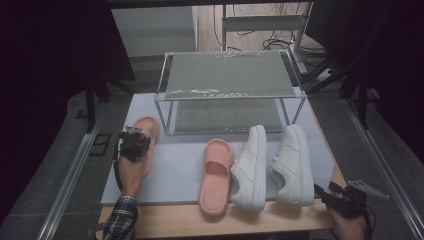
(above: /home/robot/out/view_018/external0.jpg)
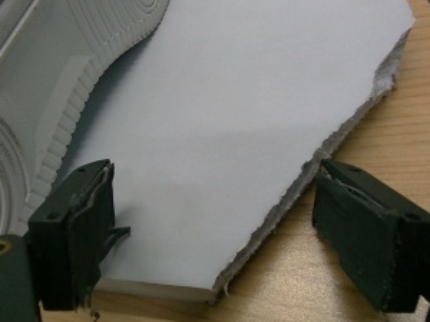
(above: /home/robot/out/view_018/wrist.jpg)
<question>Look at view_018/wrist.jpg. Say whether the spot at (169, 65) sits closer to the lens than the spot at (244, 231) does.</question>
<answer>no</answer>
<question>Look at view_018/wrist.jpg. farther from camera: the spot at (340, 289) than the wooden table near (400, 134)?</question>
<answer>no</answer>
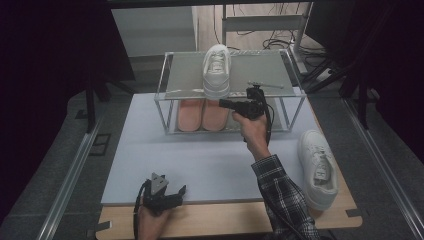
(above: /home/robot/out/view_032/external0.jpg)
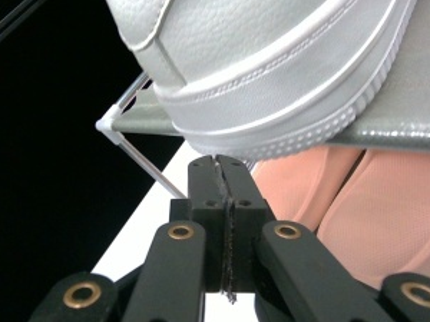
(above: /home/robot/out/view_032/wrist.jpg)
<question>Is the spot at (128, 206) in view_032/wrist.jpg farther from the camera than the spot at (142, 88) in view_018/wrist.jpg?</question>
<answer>yes</answer>
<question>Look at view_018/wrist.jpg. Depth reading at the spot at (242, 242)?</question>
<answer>0.092 m</answer>
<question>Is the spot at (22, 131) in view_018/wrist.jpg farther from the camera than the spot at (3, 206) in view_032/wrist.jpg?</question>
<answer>no</answer>
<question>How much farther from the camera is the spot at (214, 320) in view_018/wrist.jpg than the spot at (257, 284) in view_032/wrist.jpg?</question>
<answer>0.021 m</answer>
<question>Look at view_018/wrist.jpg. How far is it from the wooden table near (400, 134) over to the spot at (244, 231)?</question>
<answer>0.074 m</answer>
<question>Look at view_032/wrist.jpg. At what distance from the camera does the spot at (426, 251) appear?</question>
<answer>0.217 m</answer>
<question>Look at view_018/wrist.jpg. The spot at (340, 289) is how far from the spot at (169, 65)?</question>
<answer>0.121 m</answer>
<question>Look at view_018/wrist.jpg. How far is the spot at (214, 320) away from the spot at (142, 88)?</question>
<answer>0.106 m</answer>
